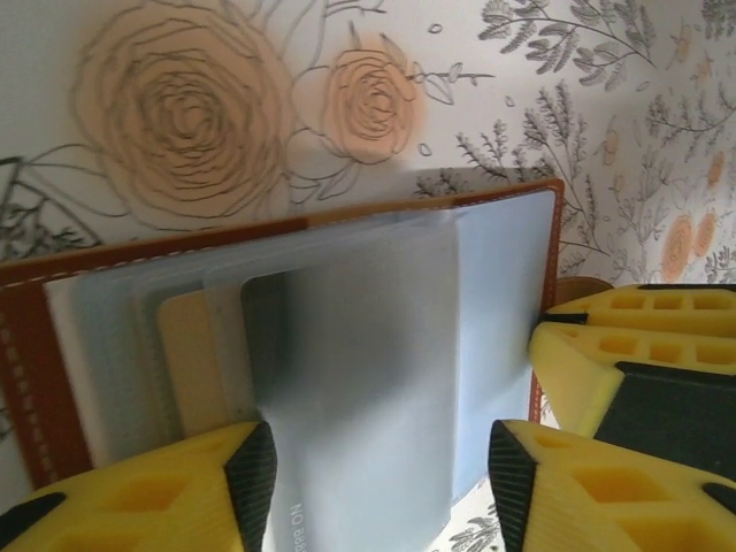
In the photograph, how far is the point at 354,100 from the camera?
0.341 feet

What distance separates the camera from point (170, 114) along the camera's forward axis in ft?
0.267

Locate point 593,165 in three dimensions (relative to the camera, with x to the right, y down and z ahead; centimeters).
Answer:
(8.7, -4.4, 17.4)

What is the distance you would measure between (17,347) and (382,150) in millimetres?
84

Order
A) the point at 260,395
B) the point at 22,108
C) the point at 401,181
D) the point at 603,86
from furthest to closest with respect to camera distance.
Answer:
the point at 603,86 > the point at 401,181 > the point at 260,395 > the point at 22,108

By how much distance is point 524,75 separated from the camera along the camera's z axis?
0.138m

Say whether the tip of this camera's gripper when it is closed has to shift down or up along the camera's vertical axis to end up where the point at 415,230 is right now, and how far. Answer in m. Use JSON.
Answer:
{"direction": "up", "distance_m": 0.046}

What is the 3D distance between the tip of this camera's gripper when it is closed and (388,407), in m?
0.023

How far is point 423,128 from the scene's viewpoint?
0.118m

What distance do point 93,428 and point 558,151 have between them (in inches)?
6.17

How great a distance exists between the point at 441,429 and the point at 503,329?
38mm

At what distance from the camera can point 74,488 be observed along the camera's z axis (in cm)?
6.5

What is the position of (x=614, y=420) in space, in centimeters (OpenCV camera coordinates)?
(6.9, 4.1, 12.5)

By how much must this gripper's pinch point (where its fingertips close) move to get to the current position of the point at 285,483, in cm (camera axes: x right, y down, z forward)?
(-2.2, 1.4, 1.0)

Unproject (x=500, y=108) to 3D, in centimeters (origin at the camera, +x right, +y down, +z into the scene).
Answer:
(3.9, -5.1, 13.5)

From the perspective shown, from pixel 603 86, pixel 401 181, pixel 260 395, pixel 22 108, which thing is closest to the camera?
pixel 22 108

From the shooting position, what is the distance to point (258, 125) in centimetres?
9.1

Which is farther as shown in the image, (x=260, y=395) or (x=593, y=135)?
(x=593, y=135)

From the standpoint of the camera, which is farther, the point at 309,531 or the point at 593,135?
the point at 593,135

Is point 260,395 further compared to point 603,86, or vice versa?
point 603,86

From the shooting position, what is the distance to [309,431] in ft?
0.338

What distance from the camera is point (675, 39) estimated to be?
192 mm

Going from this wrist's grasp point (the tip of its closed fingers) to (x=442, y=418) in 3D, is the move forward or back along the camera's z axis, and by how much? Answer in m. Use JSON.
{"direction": "forward", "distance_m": 0.039}

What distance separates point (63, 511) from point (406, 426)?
0.081m

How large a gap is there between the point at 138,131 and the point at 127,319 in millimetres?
33

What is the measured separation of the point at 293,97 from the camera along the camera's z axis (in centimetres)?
9.5

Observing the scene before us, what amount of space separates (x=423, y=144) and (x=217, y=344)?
2.87 inches
